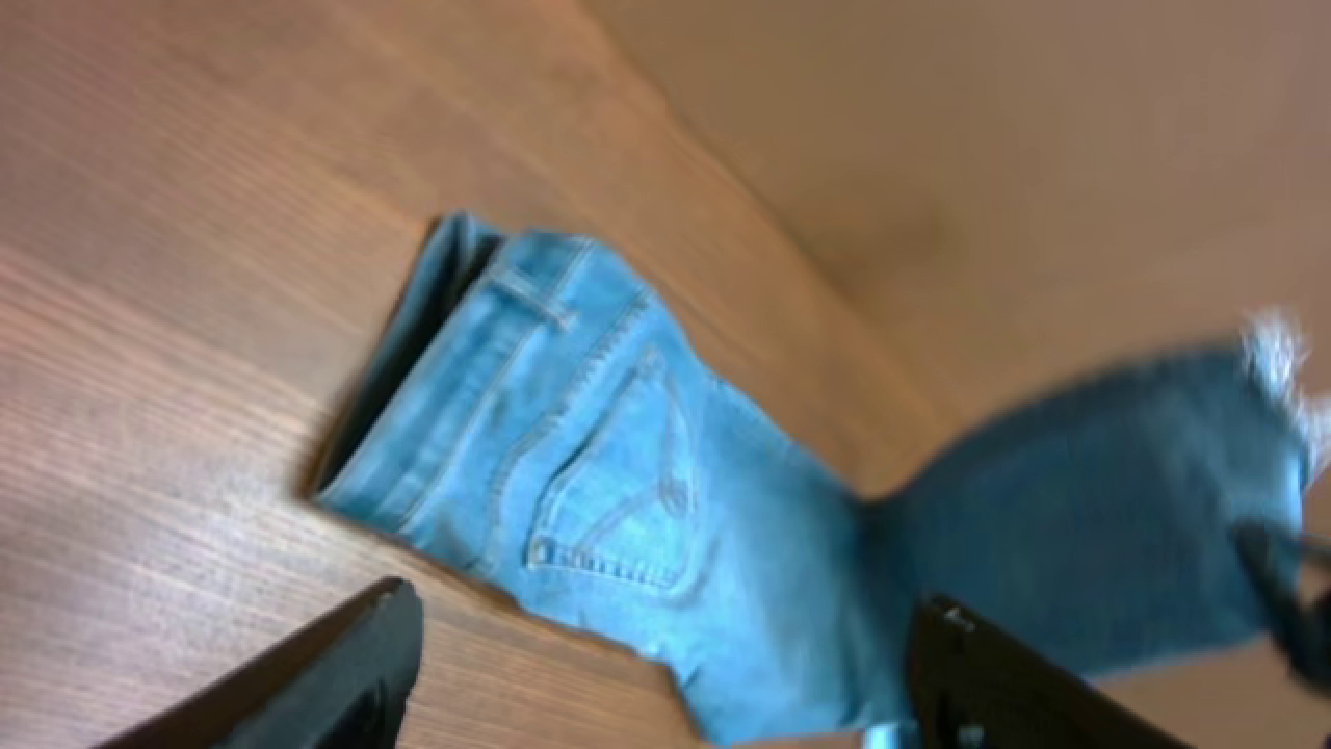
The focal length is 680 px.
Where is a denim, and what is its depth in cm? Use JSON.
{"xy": [552, 450], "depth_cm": 37.4}
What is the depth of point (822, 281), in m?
0.733
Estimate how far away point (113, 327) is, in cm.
28.3
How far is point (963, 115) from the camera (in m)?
0.536
